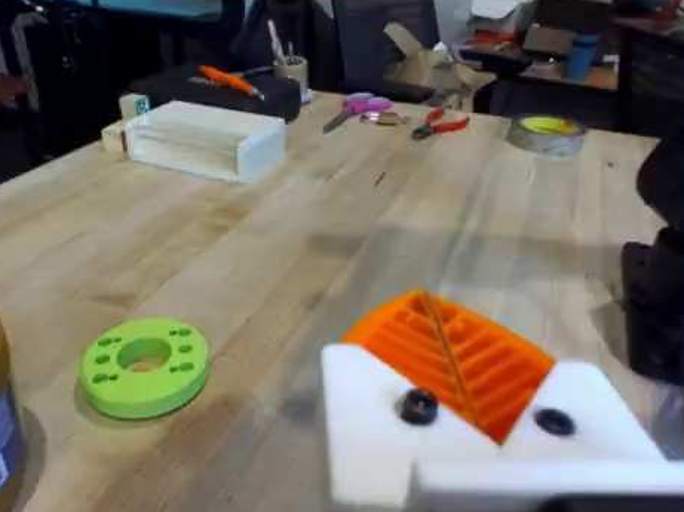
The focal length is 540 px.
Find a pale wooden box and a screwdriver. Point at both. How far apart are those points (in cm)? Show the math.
Pale wooden box: pixel (218, 143), depth ≈ 68.8 cm
Screwdriver: pixel (218, 76), depth ≈ 85.4 cm
Gap across the image ≈ 14.5 cm
Depth gap = 85.4 - 68.8 = 16.6 cm
Straight-line distance = sqrt(gap across the image^2 + depth gap^2) = sqrt(14.5^2 + 16.6^2) = 22.0 cm
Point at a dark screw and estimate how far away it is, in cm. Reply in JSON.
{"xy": [420, 402], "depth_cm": 11.2}
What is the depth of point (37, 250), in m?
0.541
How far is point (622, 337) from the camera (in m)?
0.436
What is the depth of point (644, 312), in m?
0.445
